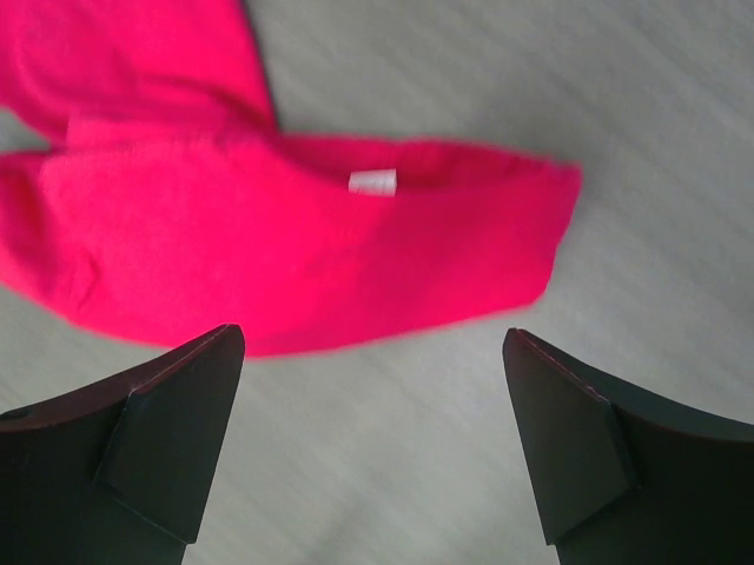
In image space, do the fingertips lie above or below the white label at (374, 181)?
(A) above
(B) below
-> B
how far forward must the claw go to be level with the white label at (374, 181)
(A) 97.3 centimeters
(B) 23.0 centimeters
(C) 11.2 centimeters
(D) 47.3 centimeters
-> C
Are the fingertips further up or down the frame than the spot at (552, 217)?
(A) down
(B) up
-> A
